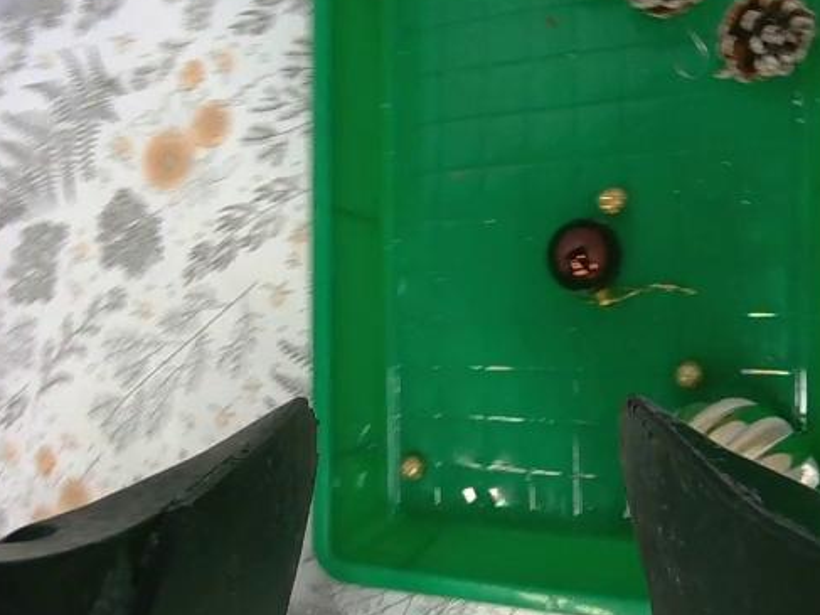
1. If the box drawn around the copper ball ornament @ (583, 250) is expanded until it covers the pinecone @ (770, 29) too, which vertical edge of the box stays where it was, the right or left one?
Left.
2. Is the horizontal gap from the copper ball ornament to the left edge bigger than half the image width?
Yes.
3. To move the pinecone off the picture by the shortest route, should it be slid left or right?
Right.
